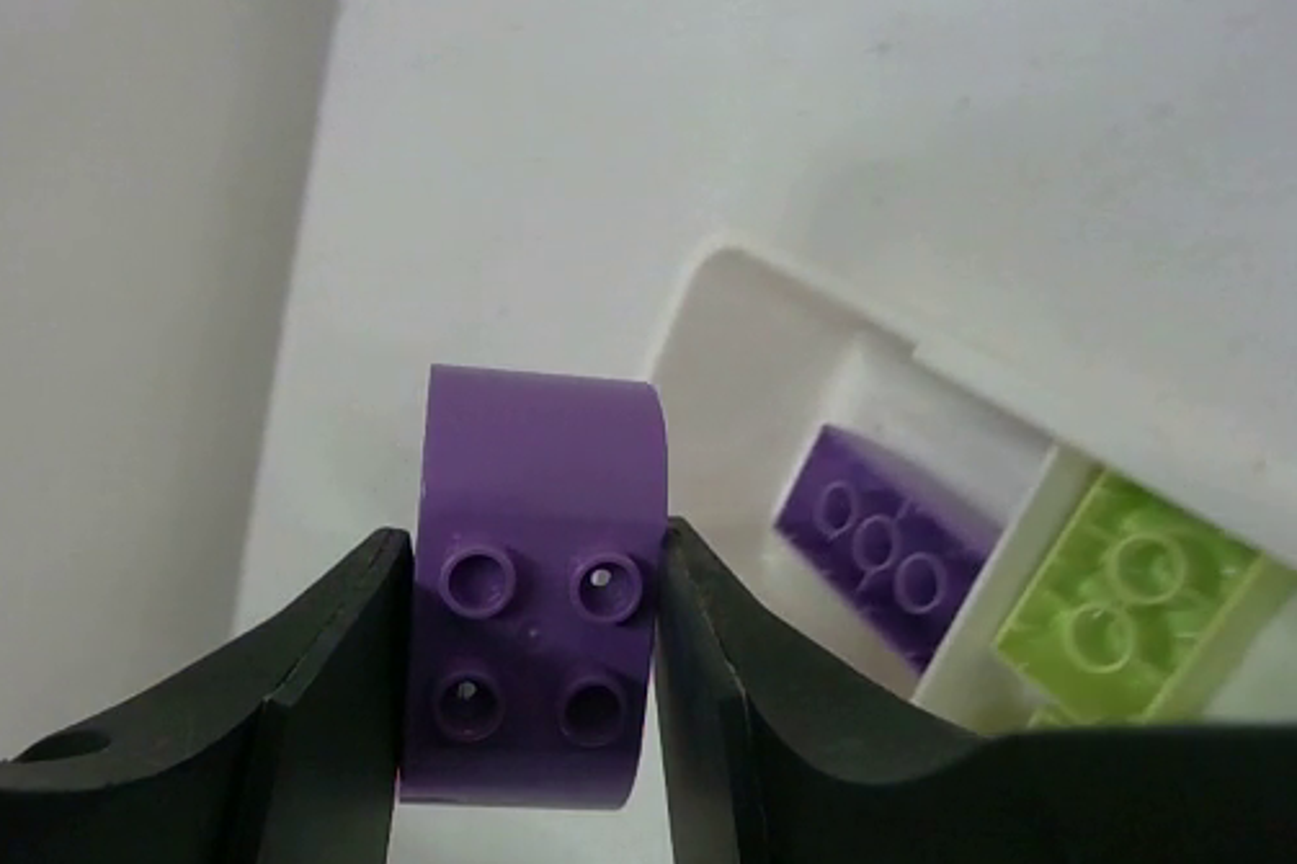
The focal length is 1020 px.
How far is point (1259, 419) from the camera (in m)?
0.195
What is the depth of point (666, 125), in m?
0.349
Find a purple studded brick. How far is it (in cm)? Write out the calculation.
Position in the image: (545, 468)
Endpoints: (518, 804), (553, 377)
Size in pixels = sqrt((553 - 518)^2 + (804 - 377)^2) = 428 px
Actual size: about 5.6 cm
Distance from the camera = focal length * actual size / size in pixels = 1020 * 5.6 / 428 = 13.3 cm
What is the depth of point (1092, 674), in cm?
18.6
